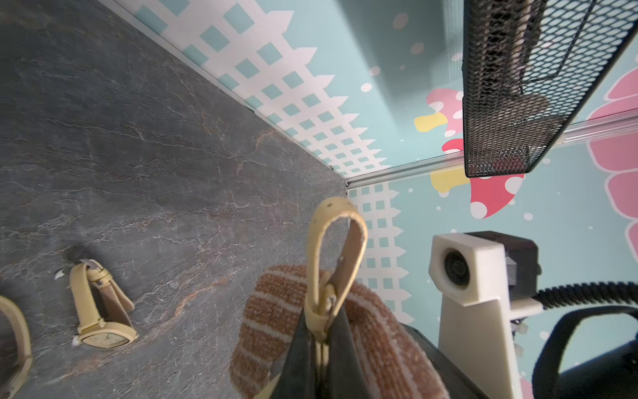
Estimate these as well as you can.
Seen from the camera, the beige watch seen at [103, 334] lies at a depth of 18.7 centimetres.
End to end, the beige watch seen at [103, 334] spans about 7.5 centimetres.
